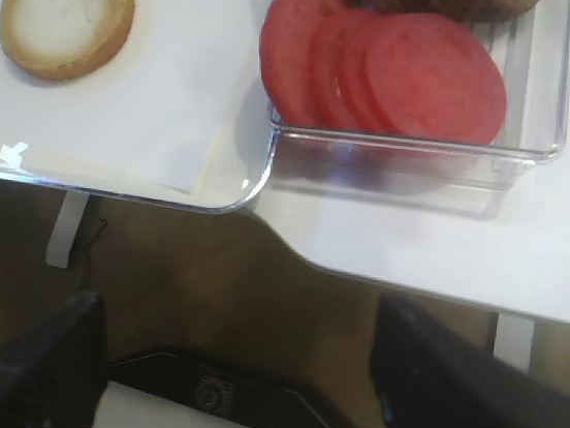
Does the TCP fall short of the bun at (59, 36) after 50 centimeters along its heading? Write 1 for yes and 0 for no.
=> 0
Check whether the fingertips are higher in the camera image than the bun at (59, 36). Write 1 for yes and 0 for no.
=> 0
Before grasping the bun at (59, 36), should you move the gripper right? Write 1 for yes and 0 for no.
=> 0
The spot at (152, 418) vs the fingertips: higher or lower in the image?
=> lower
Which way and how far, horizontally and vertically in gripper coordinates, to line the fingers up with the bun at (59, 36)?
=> left: 11.9 centimeters, up: 6.2 centimeters
